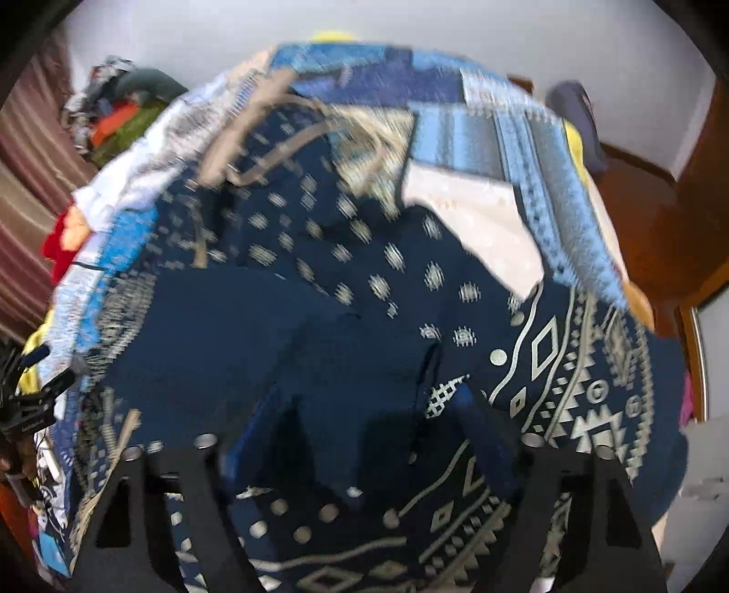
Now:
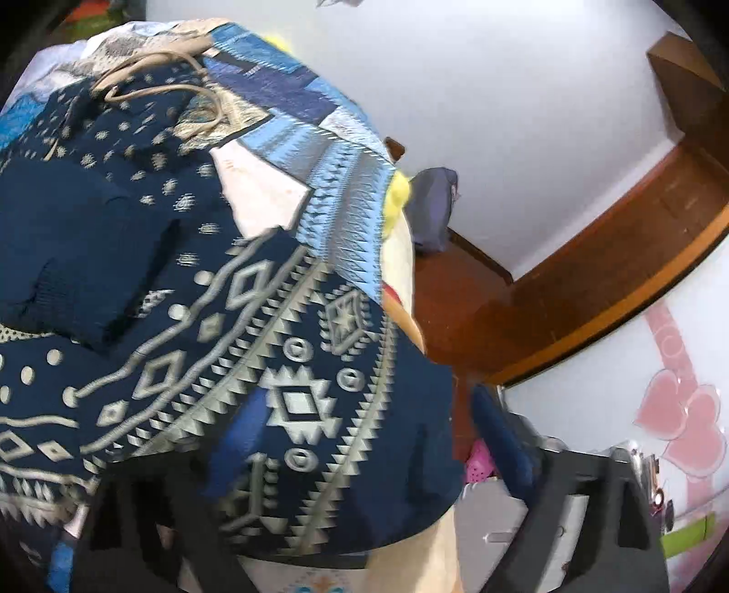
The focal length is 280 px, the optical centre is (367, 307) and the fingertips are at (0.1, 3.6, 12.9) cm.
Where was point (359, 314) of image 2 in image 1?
[623, 333]
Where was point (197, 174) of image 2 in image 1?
[426, 236]
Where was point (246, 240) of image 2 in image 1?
[522, 301]
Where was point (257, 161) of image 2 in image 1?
[450, 179]
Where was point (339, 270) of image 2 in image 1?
[589, 285]
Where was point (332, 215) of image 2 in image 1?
[550, 212]
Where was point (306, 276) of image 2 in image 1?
[585, 316]
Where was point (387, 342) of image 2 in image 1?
[644, 353]
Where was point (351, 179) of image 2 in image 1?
[539, 156]
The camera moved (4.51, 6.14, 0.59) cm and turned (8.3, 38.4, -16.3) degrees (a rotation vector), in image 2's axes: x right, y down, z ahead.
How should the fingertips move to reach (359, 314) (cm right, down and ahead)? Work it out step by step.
In image 1: (623, 333)
Lens distortion: too large to triangulate
Estimated depth ≈ 16.7 cm
Right of the camera = (x - centre x) · depth / focal length = (359 - 367) · 16.7 / 280 = -0.5 cm
Down from the camera = (y - centre y) · depth / focal length = (314 - 307) · 16.7 / 280 = 0.4 cm
Offset = (right, down, depth) - fingertips = (-0.5, 0.4, 16.7) - (0.1, 3.6, 12.9) = (-0.6, -3.2, 3.8) cm
Between the fingers? no
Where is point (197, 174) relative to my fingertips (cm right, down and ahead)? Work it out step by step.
In image 1: (426, 236)
Lens distortion: too large to triangulate
Estimated depth ≈ 13.6 cm
Right of the camera ≈ -10.6 cm
Down from the camera ≈ -8.3 cm
Offset = (right, down, depth) - fingertips = (-10.6, -8.3, 13.6) - (0.1, 3.6, 12.9) = (-10.7, -11.9, 0.7) cm
Between the fingers? no
